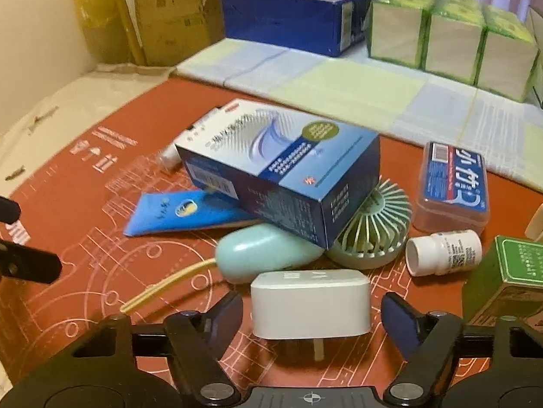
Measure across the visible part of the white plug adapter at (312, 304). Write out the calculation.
Actual span ≈ 4.9 cm
Edges: (251, 306), (369, 303)
Span in pixels = √((369 − 251)² + (306 − 303)²) = 118 px
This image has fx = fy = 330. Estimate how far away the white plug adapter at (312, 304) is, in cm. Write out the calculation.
Depth = focal length × actual span ÷ span in pixels = 330 × 4.9 ÷ 118 = 13.7 cm
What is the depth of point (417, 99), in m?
0.357
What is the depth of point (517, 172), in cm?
26.9
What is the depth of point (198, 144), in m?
0.193
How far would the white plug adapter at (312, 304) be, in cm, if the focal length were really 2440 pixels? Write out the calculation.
Depth = focal length × actual span ÷ span in pixels = 2440 × 4.9 ÷ 118 = 101.3 cm
